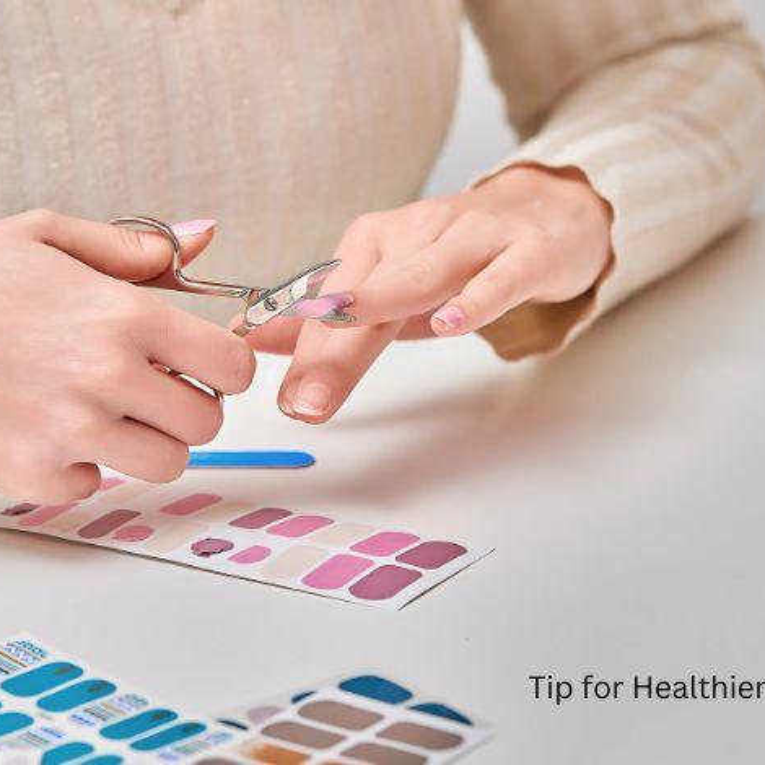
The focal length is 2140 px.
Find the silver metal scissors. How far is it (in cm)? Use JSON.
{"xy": [251, 297], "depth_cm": 63.7}
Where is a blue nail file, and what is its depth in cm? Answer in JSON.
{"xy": [251, 459], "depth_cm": 67.6}
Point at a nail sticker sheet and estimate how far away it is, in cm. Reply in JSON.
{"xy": [253, 541], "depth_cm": 61.8}
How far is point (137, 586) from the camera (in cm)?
59.4
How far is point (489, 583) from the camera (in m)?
0.586
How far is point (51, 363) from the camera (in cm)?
59.8
